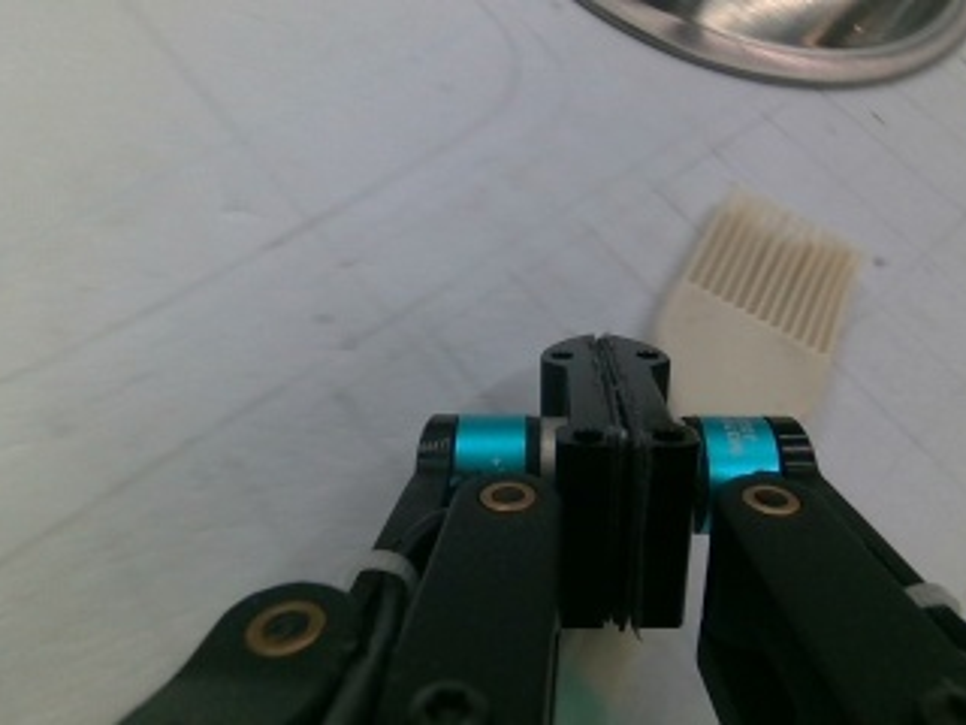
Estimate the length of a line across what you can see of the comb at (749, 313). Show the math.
Physical size ≈ 3.6 cm
Opposite edges: (668, 290), (839, 340)
Apparent size = √((839 - 668)² + (340 - 290)²) = 178 px
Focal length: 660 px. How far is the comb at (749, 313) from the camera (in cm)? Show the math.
Depth = focal length × physical size / apparent size = 660 × 3.6 / 178 = 13.3 cm
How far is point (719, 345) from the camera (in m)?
0.127
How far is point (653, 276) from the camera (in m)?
0.132
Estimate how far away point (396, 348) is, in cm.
11.8
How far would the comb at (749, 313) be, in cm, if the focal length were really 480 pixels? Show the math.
Depth = focal length × physical size / apparent size = 480 × 3.6 / 178 = 9.7 cm
